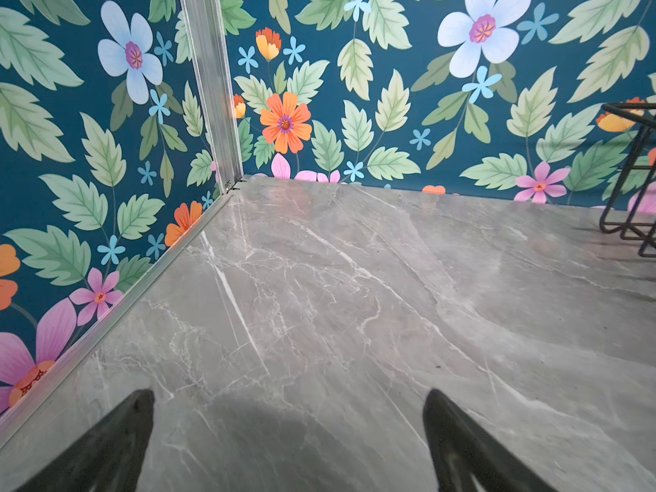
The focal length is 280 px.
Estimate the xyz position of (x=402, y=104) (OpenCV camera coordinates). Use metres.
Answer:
(0.100, -0.185, 0.405)

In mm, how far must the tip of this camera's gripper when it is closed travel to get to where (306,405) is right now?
106

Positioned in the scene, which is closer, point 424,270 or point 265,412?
point 265,412

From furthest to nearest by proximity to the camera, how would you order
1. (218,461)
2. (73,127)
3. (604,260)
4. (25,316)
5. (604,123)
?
1. (604,123)
2. (604,260)
3. (73,127)
4. (25,316)
5. (218,461)

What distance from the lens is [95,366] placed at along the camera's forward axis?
192mm

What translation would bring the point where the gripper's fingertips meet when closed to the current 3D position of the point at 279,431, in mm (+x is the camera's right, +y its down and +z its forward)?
(-17, 59, 79)

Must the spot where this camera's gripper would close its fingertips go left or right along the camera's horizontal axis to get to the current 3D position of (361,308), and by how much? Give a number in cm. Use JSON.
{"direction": "right", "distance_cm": 4.2}

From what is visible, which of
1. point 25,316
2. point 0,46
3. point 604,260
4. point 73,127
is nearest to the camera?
point 0,46

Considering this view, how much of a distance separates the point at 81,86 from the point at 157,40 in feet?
0.419

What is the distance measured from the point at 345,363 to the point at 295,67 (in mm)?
382

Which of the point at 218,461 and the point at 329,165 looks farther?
the point at 329,165

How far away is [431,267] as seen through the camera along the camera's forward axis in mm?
301

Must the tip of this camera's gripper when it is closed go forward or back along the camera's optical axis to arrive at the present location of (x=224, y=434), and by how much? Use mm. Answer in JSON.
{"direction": "forward", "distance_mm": 75}

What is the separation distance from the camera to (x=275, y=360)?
20.9cm

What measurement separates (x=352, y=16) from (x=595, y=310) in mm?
388

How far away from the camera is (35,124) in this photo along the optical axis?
0.206 m

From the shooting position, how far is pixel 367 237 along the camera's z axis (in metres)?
0.336

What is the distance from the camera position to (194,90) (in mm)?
397

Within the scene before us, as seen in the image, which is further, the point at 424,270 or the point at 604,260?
the point at 604,260

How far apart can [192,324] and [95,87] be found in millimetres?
249

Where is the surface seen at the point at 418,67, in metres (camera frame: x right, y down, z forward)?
(0.114, -0.216, 0.380)

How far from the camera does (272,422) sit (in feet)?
0.576

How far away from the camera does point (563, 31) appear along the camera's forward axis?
13.63 inches

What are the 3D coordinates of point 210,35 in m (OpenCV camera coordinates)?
(-0.169, -0.283, 0.377)

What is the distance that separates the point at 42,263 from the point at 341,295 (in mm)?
283

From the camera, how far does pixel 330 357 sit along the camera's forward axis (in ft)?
0.704

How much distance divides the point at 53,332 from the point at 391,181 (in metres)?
0.472
